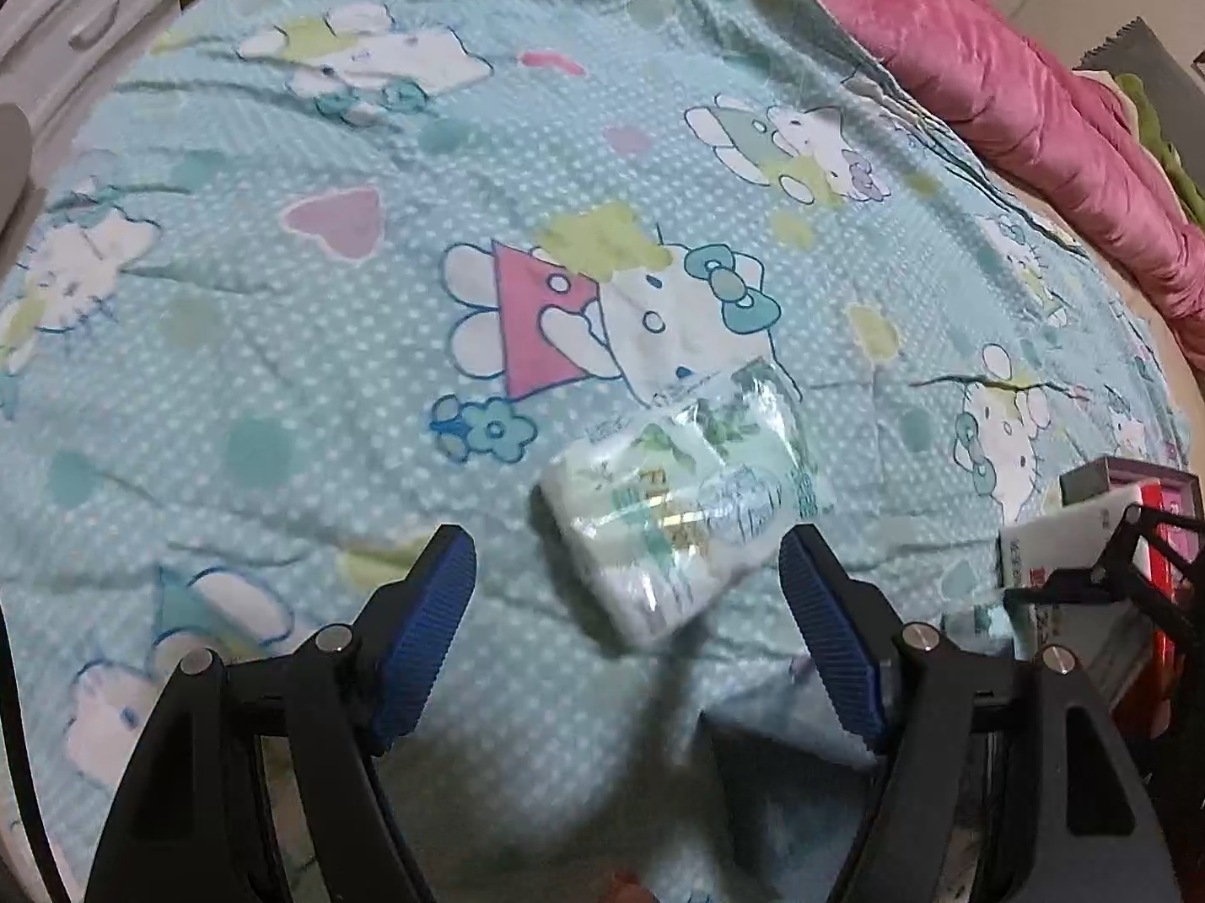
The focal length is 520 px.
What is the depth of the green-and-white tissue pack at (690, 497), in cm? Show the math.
Physical size ≈ 5.2 cm
Edges: (647, 410), (734, 583)
Size in pixels = sqrt((734 - 647)^2 + (583 - 410)^2) = 194 px
Distance = focal length * physical size / size in pixels = 520 * 5.2 / 194 = 13.9 cm
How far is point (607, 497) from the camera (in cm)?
12.5
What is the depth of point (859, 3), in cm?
26.5
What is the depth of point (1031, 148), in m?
0.344
